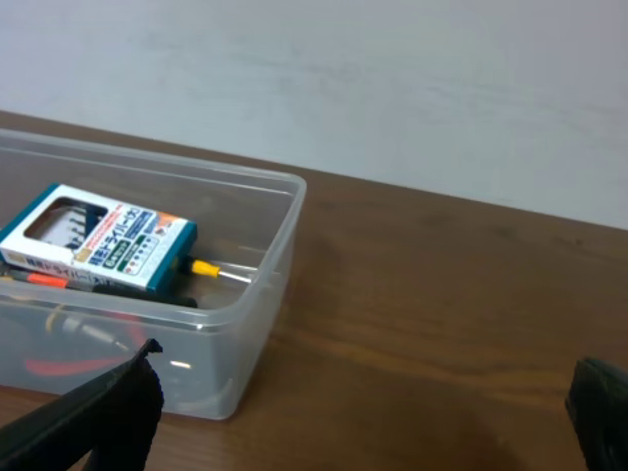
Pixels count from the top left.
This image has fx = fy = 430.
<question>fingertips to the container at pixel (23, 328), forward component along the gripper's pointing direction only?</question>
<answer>Roughly 0.121 meters.</answer>
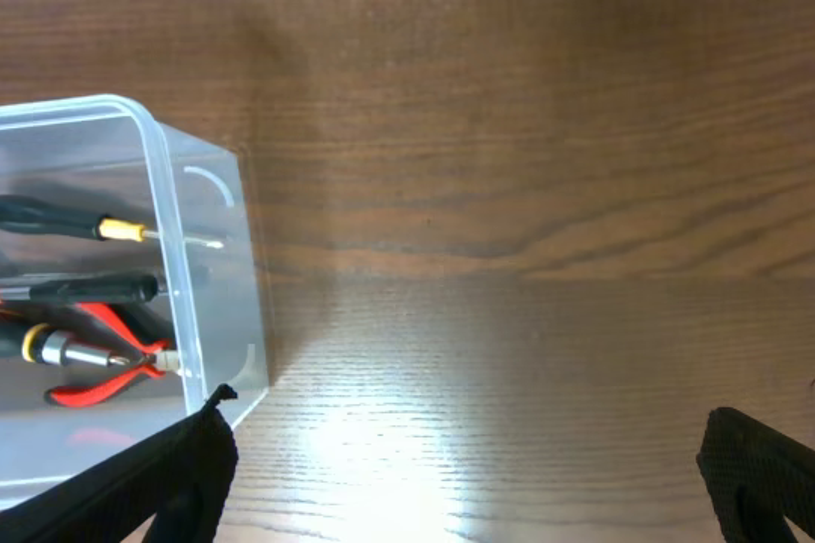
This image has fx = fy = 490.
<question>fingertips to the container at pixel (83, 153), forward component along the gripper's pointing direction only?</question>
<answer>Roughly 0.243 meters.</answer>
